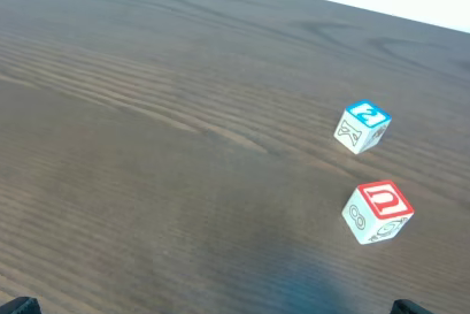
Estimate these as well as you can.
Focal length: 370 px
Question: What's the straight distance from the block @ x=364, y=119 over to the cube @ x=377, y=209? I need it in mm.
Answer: Straight-line distance, the block @ x=364, y=119 to the cube @ x=377, y=209: 97 millimetres.

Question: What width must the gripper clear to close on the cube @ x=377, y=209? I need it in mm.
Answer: The cube @ x=377, y=209 has a width of 41 millimetres.

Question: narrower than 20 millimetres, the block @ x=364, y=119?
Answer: No.

